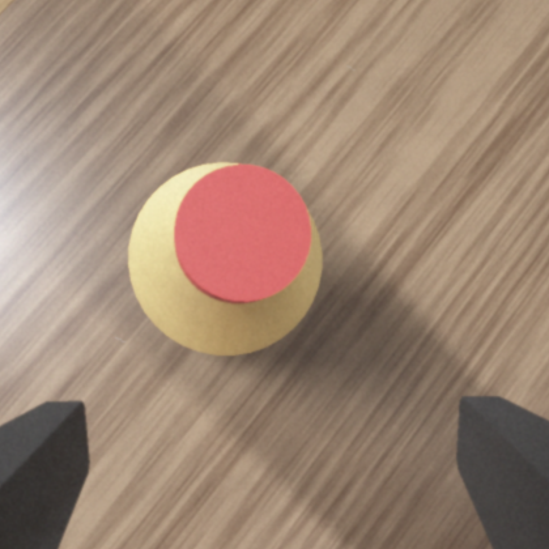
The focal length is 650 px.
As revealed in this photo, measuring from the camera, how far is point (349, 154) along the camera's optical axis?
311 mm

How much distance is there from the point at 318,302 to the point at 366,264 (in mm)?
30

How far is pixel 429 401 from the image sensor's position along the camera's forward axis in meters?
0.306

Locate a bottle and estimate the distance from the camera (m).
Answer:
(226, 256), 0.139 m

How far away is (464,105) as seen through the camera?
1.056 ft

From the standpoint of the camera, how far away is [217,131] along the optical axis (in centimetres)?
30.3

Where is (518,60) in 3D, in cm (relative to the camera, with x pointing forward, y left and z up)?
(32.8, -12.2, 10.7)

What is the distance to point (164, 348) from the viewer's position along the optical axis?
0.951 feet

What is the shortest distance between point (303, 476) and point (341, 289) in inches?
3.42

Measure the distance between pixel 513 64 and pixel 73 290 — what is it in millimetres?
241

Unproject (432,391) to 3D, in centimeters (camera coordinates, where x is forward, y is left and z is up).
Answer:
(30.6, -7.4, -5.5)

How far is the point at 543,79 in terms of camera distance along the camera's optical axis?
0.330 meters

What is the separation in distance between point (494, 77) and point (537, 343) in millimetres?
132

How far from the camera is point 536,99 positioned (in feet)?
1.076

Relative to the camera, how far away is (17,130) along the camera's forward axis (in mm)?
289
